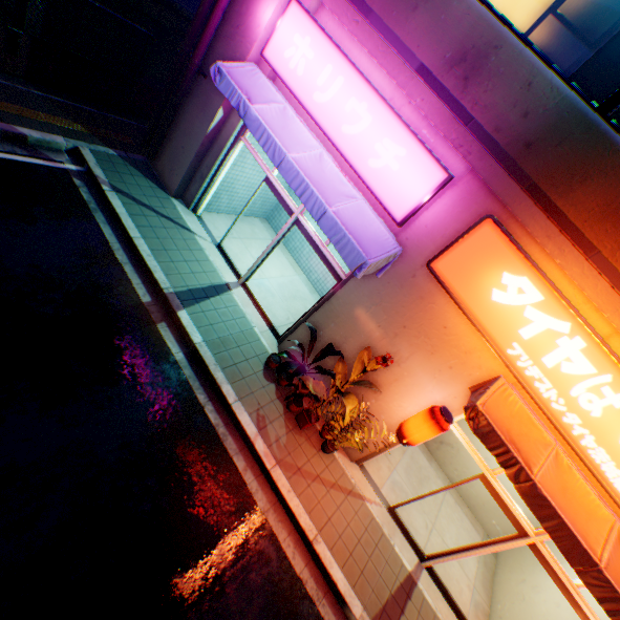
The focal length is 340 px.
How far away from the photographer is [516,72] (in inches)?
180

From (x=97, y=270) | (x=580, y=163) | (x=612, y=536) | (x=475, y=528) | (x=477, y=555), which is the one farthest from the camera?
(x=475, y=528)

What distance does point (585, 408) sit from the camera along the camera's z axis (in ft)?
15.5

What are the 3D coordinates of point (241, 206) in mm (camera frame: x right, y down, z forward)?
(-2053, -3137, 10301)

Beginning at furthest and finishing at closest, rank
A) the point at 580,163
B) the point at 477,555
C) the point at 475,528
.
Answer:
the point at 475,528, the point at 477,555, the point at 580,163

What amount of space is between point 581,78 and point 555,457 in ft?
18.2

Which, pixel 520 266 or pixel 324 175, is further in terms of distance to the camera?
pixel 324 175

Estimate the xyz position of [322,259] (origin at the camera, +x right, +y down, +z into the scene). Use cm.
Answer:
(28, -108, 725)

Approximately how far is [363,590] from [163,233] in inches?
326

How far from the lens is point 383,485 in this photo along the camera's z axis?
760 cm

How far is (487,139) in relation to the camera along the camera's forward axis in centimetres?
486

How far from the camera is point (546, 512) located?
4604 mm

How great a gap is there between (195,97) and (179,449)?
7.65 meters

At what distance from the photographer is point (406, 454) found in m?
8.81

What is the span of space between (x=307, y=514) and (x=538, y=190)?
6.37 m

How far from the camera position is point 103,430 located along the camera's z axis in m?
4.96

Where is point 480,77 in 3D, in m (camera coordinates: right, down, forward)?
(2.45, -3.32, 4.80)

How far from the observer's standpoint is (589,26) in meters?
4.55

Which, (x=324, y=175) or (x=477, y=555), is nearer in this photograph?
(x=324, y=175)

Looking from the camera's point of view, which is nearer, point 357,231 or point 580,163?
point 580,163

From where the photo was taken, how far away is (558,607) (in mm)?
6391

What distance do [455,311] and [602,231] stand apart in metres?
2.19

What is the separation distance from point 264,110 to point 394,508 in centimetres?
864
